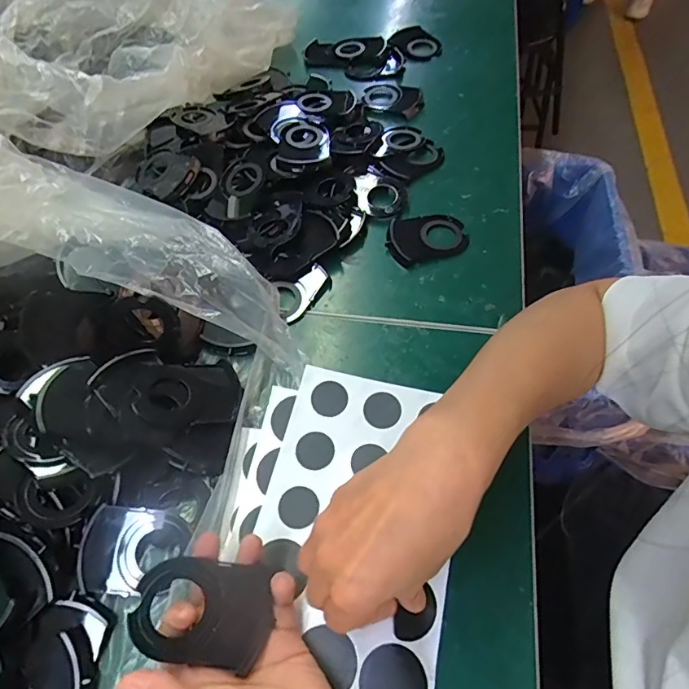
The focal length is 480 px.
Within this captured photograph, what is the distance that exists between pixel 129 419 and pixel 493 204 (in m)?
0.398

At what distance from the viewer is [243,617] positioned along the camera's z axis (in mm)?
290

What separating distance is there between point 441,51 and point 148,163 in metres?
0.410

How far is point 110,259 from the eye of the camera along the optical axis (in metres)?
0.387

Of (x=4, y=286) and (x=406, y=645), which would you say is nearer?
(x=406, y=645)

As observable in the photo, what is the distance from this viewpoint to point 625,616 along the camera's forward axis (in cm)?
37.2

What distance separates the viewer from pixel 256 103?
566mm

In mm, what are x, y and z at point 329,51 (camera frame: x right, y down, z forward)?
(-21, -407, 667)

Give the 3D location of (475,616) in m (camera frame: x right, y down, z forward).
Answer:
(0.085, 0.176, 0.310)

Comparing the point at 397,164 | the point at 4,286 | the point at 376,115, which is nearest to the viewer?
the point at 4,286

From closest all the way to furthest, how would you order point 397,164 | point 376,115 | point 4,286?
point 4,286
point 397,164
point 376,115

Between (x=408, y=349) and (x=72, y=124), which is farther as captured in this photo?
(x=72, y=124)

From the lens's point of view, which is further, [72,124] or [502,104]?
[502,104]

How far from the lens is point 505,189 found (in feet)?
1.649

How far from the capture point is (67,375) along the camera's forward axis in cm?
35.8

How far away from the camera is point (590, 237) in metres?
0.935

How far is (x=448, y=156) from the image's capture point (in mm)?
547

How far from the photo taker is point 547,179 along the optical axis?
3.049ft

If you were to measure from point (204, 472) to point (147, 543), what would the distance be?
0.197ft

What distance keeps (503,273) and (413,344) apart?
113 millimetres

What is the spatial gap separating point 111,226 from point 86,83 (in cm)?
18.1

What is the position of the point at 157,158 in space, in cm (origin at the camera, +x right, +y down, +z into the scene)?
(-20.9, -20.8, 53.6)

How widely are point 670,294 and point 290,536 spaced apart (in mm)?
302
